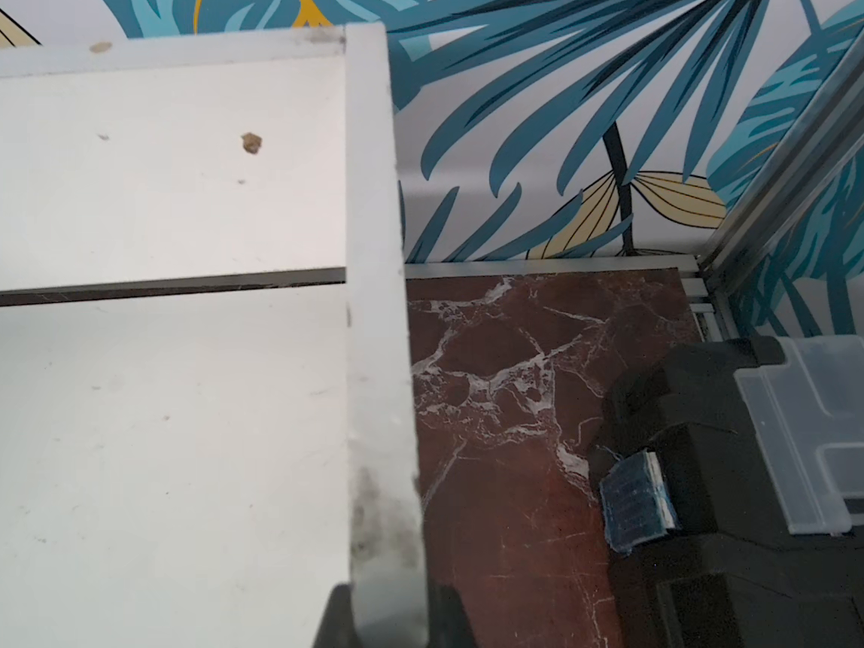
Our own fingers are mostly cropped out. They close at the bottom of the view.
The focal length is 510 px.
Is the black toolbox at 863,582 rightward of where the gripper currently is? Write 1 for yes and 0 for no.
1
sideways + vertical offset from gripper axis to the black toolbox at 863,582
209 mm right; 112 mm down.
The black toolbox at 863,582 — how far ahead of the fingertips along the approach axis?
Around 96 mm.
